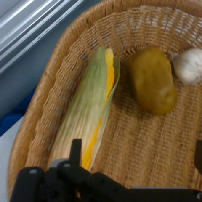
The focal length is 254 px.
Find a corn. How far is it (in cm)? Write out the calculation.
Location: (82, 117)
Edges: (69, 104), (107, 118)
Size in pixels = √((107 − 69)² + (118 − 104)²) = 40 px
Actual size ≈ 5.2 cm
Distance = focal length × actual size ÷ size in pixels = 254 × 5.2 ÷ 40 = 33.0 cm
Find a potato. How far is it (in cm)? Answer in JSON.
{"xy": [154, 79], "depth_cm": 31.7}
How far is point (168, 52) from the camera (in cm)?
38.5
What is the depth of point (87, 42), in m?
0.364
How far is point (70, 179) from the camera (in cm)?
12.0
